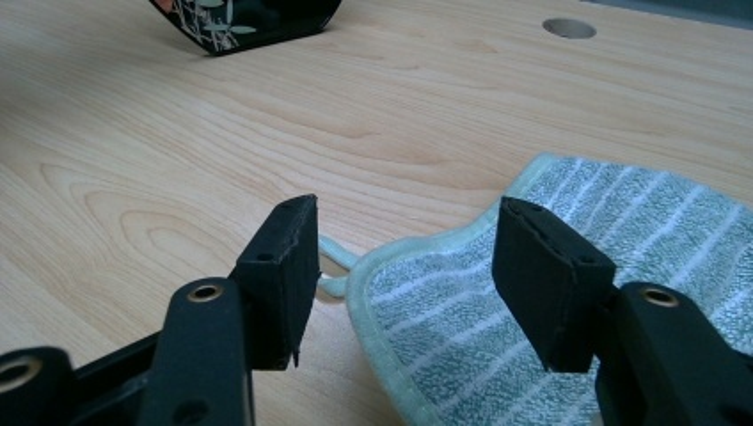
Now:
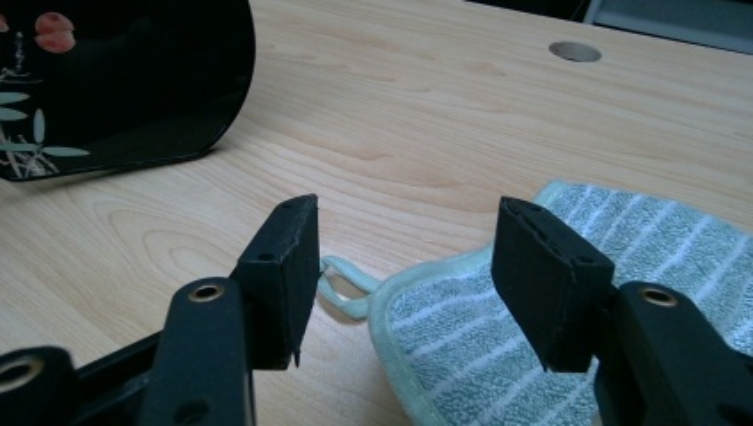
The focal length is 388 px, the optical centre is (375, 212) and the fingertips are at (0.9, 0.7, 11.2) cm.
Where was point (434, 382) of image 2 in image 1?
[412, 357]
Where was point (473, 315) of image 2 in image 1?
[456, 290]
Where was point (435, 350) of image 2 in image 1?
[416, 325]
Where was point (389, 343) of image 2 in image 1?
[367, 318]
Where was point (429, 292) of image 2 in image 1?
[411, 267]
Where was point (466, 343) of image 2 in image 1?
[448, 318]
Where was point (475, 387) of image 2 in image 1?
[455, 362]
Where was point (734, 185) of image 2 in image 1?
[729, 160]
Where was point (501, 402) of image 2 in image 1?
[483, 376]
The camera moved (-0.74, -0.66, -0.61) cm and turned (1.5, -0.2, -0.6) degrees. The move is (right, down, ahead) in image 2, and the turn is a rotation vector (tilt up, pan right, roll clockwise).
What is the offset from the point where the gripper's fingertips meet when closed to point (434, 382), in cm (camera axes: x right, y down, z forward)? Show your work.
Match in image 1: (412, 357)
Lens distortion: small
With the camera's turn undone = (412, 357) rotated by (-1.5, 0.2, 0.6) degrees = (412, 369)
Parallax in x = 412 − 434 = -22 px
Pixels from centre = 412 − 375 = 37 px
Depth = (focal length × move right − pixels from centre × move ahead) / parallax = (388 × (-0.74) − 37 × (-0.61)) / (-22) = (-287.12 − (-22.57)) / (-22) = -264.55 / (-22) = 12.0 cm
Right of the camera = (x − centre x) × depth / focal length = (434 − 375) × 12.0 / 388 = 1.8 cm
Down from the camera = (y − centre y) × depth / focal length = (382 − 212) × 12.0 / 388 = 5.3 cm
From the fingertips = (right, down, depth) − fingertips = (1.8, 5.3, 12.0) − (0.9, 0.7, 11.2) = (0.9, 4.6, 0.8) cm
If I closed now, would that point be between the fingertips? no
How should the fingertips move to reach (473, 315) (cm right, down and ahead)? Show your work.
Match in image 1: (456, 290)
Lens distortion: small
With the camera's turn undone = (456, 290) rotated by (-1.5, 0.2, 0.6) degrees = (457, 302)
Parallax in x = 457 − 473 = -16 px
Pixels from centre = 457 − 375 = 82 px
Depth = (focal length × move right − pixels from centre × move ahead) / parallax = (388 × (-0.74) − 82 × (-0.61)) / (-16) = (-287.12 − (-50.02)) / (-16) = -237.1 / (-16) = 14.8 cm
Right of the camera = (x − centre x) × depth / focal length = (473 − 375) × 14.8 / 388 = 3.7 cm
Down from the camera = (y − centre y) × depth / focal length = (315 − 212) × 14.8 / 388 = 3.9 cm
From the fingertips = (right, down, depth) − fingertips = (3.7, 3.9, 14.8) − (0.9, 0.7, 11.2) = (2.8, 3.2, 3.6) cm
If I closed now, would that point be between the fingertips? no
